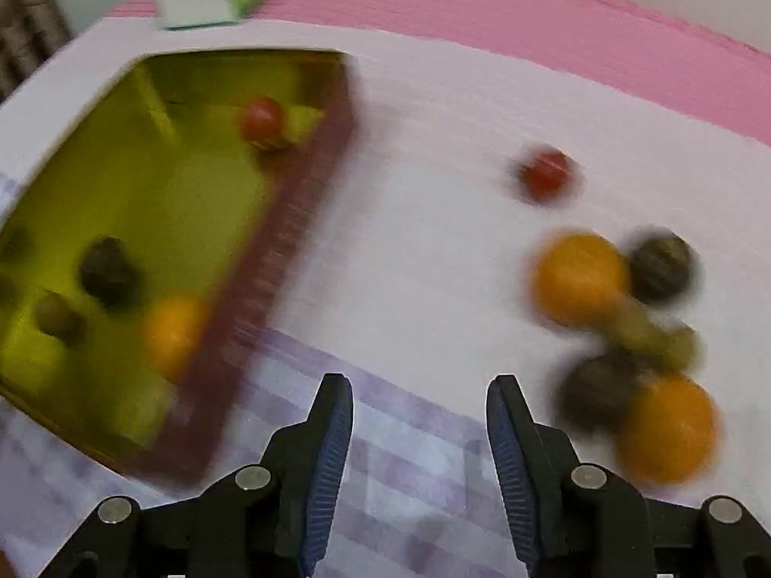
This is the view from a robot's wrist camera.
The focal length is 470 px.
If the picture loses rows of pixels from its top, does the orange citrus near column 580, row 281 outlast the red tomato near column 546, row 174?
Answer: Yes.
If this photo were flipped upside down, would the orange citrus near column 580, row 281 appear above the red tomato near column 546, row 174?
Answer: Yes.
